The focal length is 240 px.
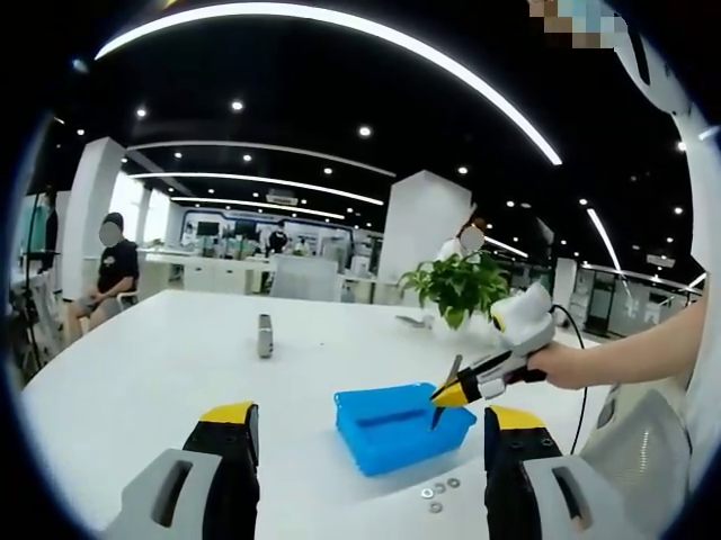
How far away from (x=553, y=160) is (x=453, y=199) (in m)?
1.677

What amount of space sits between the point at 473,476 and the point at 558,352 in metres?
0.187

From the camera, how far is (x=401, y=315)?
114.0 cm

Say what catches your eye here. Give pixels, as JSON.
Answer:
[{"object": "table", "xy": [170, 360]}]

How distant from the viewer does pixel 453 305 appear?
0.741 m

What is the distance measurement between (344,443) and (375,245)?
4.644m

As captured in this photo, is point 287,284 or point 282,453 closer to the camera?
point 282,453

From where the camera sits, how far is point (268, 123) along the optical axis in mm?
2266

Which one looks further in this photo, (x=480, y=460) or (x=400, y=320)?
(x=400, y=320)

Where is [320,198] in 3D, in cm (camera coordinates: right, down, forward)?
(-116.0, -210.2, 489.4)

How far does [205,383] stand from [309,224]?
5007 millimetres

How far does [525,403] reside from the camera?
397 millimetres

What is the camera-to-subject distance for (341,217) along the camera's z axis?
16.645 feet

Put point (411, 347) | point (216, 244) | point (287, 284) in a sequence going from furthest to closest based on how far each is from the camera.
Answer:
point (216, 244)
point (287, 284)
point (411, 347)

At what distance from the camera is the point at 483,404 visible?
0.399 m

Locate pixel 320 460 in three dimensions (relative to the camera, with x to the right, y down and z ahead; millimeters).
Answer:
(-62, 201, 228)

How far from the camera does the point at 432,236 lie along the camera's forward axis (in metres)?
3.092

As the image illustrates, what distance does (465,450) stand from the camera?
0.267 metres
